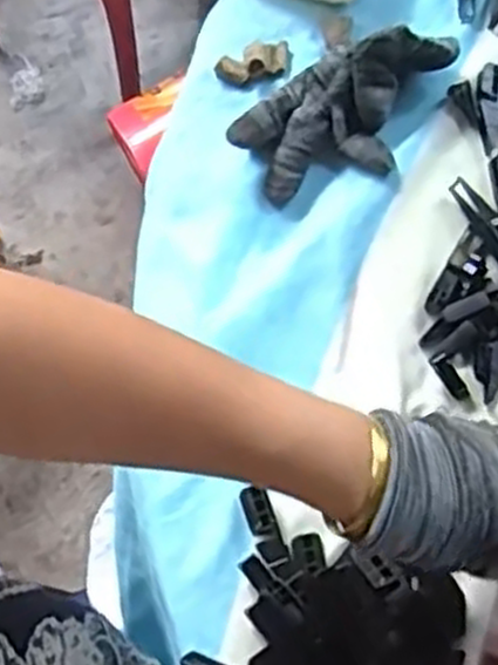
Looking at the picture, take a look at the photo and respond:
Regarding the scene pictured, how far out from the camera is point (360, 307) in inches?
22.71

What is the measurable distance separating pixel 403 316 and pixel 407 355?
2.6 centimetres

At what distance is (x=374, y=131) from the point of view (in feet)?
2.019

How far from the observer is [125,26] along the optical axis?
141.9cm

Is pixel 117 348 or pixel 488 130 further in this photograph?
pixel 488 130

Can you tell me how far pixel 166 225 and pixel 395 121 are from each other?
0.172 meters

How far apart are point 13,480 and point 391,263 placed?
975mm

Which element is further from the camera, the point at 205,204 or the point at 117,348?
the point at 205,204

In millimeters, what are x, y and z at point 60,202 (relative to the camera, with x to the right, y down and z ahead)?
(-322, -226, 1587)

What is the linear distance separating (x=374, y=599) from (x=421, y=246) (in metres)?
0.221

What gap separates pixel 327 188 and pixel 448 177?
0.271ft

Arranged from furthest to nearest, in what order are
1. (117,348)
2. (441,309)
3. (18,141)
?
1. (18,141)
2. (441,309)
3. (117,348)

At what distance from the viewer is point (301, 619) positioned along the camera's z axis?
1.608 feet

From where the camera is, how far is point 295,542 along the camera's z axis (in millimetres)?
523

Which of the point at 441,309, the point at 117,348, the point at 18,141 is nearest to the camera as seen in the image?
the point at 117,348

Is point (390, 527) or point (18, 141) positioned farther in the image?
point (18, 141)

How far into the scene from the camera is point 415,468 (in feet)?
1.366

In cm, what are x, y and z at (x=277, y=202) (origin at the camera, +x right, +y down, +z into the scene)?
(1.9, -8.7, 60.3)

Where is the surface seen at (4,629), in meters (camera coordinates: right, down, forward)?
(-0.095, 0.115, 0.374)

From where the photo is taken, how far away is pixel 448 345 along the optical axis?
556 millimetres

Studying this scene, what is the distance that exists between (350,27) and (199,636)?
0.421m

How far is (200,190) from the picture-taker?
2.027ft

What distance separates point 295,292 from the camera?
1.905 ft
